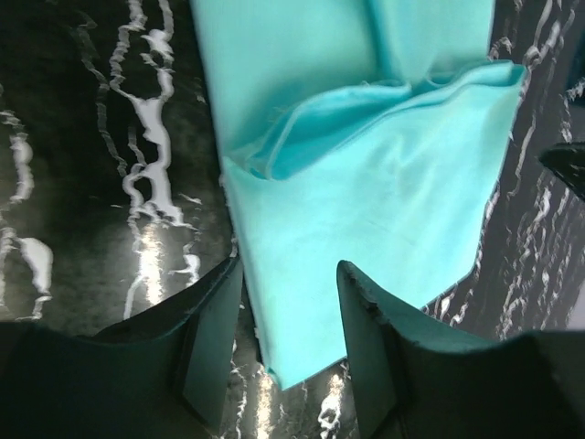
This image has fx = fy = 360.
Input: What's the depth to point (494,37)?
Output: 27 cm.
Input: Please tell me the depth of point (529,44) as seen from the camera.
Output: 30 cm.
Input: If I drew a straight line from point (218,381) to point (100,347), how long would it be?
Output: 7 cm.
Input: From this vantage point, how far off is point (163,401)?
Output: 7 cm.
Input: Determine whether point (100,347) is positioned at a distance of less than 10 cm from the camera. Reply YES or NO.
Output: YES.
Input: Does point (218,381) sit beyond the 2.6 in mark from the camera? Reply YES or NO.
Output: YES.
